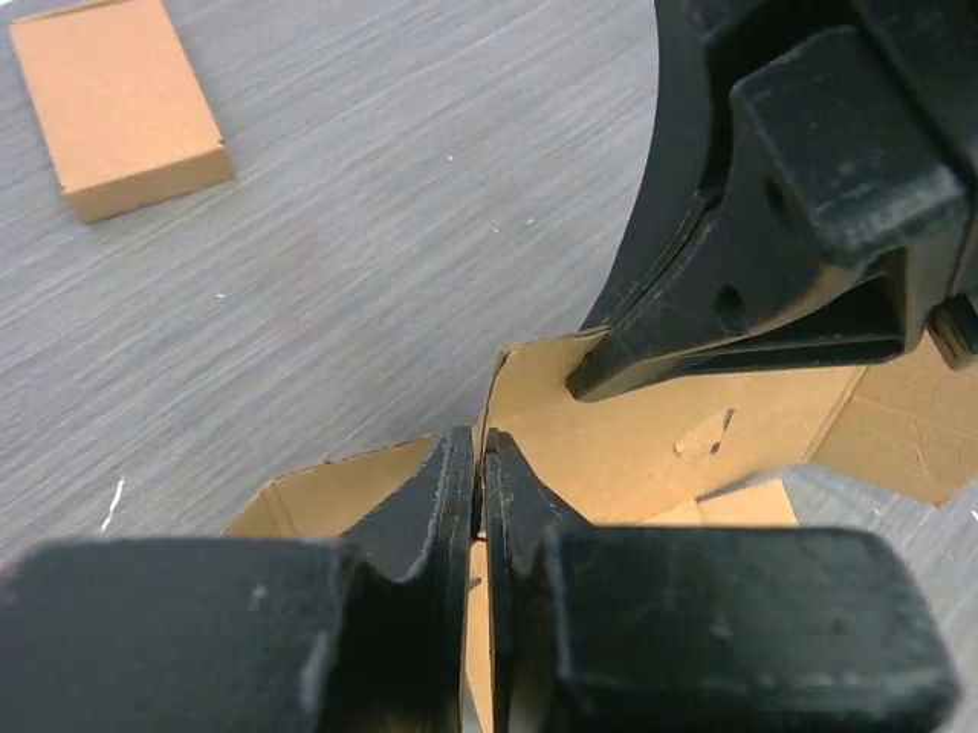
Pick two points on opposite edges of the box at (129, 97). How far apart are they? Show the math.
Physical span: about 8.0 cm
Endpoints: (42, 127), (192, 76)
Span in pixels = sqrt((192 - 42)^2 + (127 - 76)^2) = 158 px
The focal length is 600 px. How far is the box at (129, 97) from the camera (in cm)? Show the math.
Depth = focal length * physical span / span in pixels = 600 * 8.0 / 158 = 30.4 cm
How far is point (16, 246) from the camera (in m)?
0.312
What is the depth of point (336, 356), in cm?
30.5
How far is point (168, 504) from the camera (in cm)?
27.1
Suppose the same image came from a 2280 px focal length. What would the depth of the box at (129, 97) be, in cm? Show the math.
Depth = focal length * physical span / span in pixels = 2280 * 8.0 / 158 = 115.4 cm
